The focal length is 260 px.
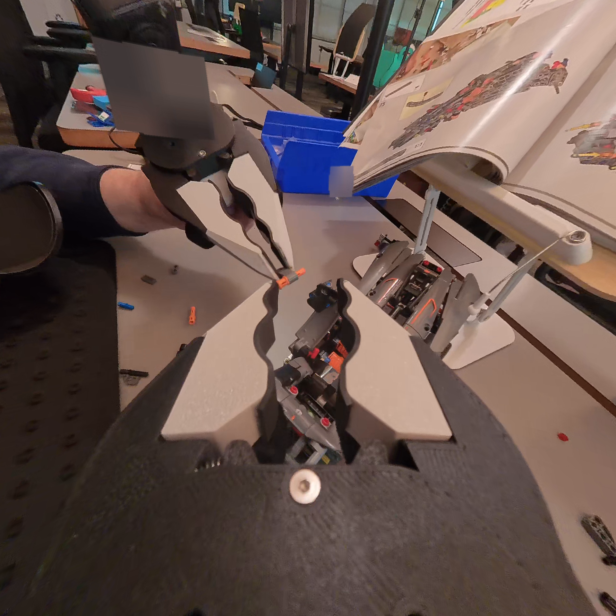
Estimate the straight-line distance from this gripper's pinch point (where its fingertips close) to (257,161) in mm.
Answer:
124

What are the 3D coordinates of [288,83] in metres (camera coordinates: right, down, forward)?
(-0.334, -3.862, 4.441)

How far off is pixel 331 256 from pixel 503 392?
0.978ft

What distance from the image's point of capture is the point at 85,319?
257 millimetres

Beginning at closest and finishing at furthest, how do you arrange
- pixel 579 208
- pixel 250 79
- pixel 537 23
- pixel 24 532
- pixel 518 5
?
1. pixel 24 532
2. pixel 579 208
3. pixel 537 23
4. pixel 518 5
5. pixel 250 79

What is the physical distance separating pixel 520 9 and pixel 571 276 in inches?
13.54

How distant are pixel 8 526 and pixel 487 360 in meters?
0.457

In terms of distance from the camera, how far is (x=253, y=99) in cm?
96.6

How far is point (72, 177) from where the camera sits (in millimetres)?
274

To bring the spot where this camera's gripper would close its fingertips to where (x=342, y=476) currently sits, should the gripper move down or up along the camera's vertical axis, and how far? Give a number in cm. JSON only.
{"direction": "down", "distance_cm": 4.8}

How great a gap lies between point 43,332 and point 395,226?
1.838ft

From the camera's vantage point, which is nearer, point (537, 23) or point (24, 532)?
point (24, 532)

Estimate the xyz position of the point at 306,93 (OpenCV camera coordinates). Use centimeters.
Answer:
(-1.9, -358.0, 432.1)

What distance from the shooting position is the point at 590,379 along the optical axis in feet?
1.132

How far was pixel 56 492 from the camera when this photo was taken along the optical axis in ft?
0.554

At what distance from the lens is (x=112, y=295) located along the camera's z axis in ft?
0.964

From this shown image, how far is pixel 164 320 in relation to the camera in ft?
0.967

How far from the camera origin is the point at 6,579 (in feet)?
0.466

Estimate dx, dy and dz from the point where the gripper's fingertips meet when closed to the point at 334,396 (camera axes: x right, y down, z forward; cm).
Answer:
(2.2, 9.1, 7.2)

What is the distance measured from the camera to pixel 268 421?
0.074 meters

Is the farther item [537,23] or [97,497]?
[537,23]

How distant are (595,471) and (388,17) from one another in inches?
46.87

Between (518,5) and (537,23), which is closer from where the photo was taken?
(537,23)

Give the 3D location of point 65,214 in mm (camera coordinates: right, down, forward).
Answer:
(-268, -103, 286)

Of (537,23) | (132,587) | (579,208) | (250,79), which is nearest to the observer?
(132,587)

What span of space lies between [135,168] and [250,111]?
1.667 feet

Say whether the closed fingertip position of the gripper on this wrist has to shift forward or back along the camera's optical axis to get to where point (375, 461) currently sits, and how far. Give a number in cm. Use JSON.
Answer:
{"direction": "back", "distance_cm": 9.6}
